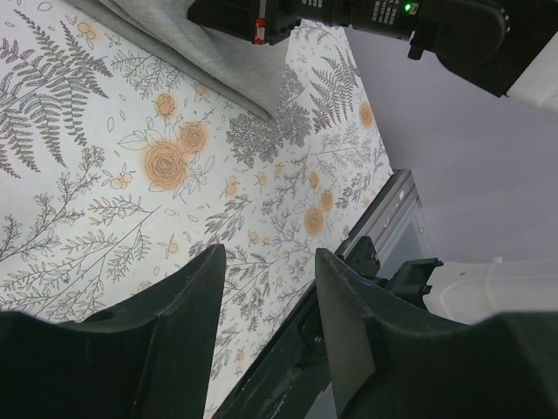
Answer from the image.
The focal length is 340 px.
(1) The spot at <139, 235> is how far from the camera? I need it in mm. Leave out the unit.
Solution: 299
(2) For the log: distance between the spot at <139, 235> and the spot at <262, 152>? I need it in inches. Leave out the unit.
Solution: 6.7
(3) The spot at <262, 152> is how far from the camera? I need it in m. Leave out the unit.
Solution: 0.399
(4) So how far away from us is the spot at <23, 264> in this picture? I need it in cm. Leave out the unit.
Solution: 24.1
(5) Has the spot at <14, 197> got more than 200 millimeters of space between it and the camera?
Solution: yes
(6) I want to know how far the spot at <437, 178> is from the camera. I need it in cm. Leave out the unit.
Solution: 62.8
